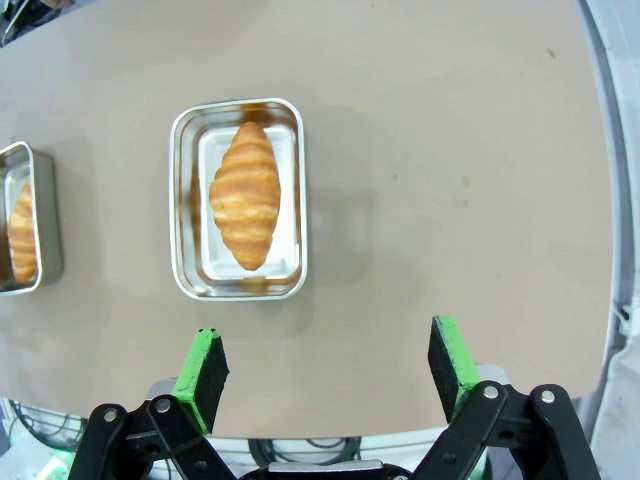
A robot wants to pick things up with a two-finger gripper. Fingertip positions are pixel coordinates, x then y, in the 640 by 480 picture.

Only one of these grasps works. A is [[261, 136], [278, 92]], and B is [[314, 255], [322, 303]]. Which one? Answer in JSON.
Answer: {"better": "A", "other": "slips"}

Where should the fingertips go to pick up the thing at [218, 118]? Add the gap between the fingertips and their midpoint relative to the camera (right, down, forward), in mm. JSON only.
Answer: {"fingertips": [[161, 188], [204, 183]], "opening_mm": 51, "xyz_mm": [-146, -64, 360]}

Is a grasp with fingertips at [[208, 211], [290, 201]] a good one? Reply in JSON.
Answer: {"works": true}

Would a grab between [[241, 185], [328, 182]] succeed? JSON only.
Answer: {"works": false, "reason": "finger_hits_object"}

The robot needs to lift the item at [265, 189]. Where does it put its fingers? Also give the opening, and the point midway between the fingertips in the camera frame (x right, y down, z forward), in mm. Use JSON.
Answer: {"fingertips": [[206, 196], [291, 196]], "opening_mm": 87, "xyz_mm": [-72, -51, 351]}

